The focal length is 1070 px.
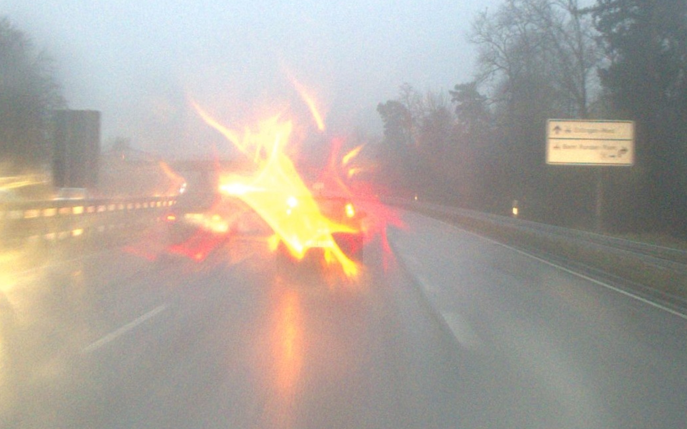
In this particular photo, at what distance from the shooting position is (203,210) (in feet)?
92.2

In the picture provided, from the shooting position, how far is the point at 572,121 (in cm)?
4290

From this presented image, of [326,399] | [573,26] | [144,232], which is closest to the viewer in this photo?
[326,399]

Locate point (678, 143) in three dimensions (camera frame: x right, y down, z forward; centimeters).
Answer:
(1332, -271, 4227)

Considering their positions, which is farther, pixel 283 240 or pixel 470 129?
pixel 470 129

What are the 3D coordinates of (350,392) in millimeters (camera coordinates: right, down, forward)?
(56, 1271, 8044)

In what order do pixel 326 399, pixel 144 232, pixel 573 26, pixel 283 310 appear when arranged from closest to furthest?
pixel 326 399, pixel 283 310, pixel 144 232, pixel 573 26

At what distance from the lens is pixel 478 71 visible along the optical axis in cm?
4310

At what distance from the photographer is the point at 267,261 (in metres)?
19.1

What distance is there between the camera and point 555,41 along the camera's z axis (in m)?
42.6

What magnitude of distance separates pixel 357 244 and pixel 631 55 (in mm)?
26709

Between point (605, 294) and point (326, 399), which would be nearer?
point (326, 399)

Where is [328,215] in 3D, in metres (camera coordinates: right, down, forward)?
(-0.27, 0.02, 19.12)

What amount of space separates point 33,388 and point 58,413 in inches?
42.3

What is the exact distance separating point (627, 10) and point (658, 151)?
5.48 m

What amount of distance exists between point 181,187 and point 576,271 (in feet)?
66.9

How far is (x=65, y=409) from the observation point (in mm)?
7367

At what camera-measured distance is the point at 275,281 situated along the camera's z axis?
62.3 ft

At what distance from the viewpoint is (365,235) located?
19.0 meters

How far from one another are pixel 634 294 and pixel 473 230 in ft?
22.4

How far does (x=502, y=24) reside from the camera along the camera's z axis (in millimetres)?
42852

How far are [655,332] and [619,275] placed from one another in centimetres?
253
